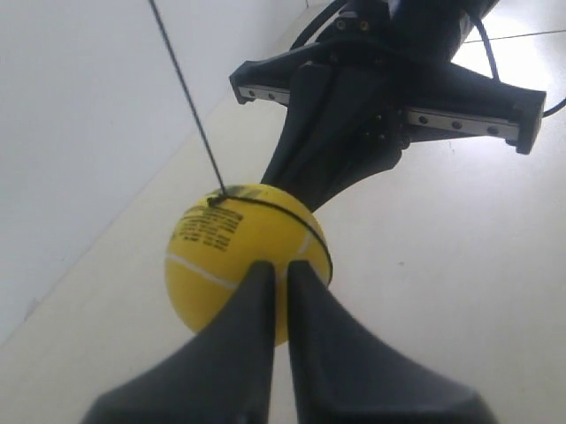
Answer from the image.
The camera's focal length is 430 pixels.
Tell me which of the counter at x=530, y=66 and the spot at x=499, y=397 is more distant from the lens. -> counter at x=530, y=66
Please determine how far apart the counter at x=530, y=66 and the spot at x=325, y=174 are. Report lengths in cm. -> 52.9
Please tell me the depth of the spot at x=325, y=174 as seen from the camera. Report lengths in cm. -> 19.9
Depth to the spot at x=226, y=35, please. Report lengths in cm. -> 77.6
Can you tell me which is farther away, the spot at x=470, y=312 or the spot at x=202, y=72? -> spot at x=202, y=72
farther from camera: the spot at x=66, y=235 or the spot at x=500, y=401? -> spot at x=66, y=235
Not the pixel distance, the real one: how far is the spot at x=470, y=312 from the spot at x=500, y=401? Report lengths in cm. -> 6.8
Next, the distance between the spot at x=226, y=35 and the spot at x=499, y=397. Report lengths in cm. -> 68.5
